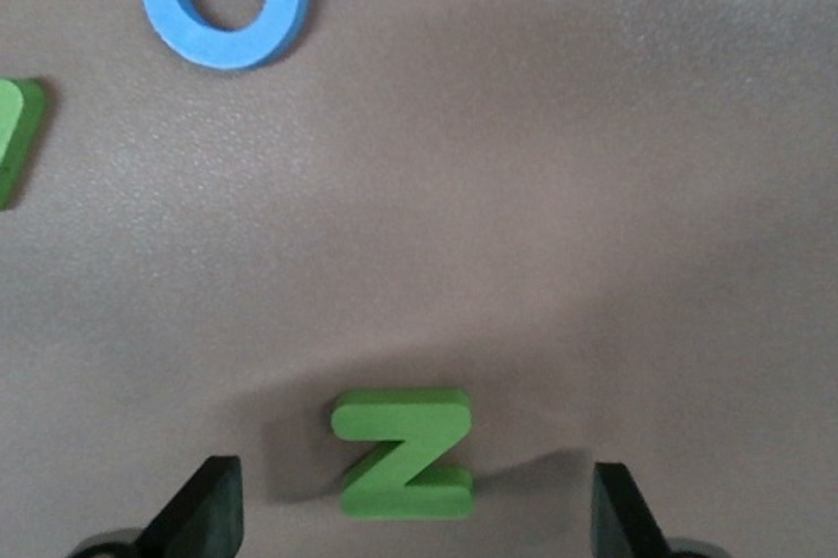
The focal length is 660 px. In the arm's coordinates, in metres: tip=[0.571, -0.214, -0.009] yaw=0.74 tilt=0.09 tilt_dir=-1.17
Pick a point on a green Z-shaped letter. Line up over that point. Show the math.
Green Z-shaped letter: at (404, 453)
Where the gripper would land: (416, 498)
Error right in the picture ≈ -0.001 m
Error up in the picture ≈ 0.018 m
Picture right, in the arm's axes = (cos(yaw), sin(yaw)) = (cos(0.74), sin(0.74)) = (0.738, 0.674)
Picture up, in the arm's axes = (-sin(yaw), cos(yaw)) = (-0.674, 0.738)
Move = error right × picture right + error up × picture up = -0.001 × (0.738, 0.674) + 0.018 × (-0.674, 0.738) = (-0.013, 0.013) m
Target = tip + move = (0.571, -0.214) + (-0.013, 0.013) = (0.558, -0.201) m
Distance to move = √((-0.013)² + 0.013²) = 0.018 m
Lined up to begin with (within 0.02 m)? 0.018 < 0.02, so yes
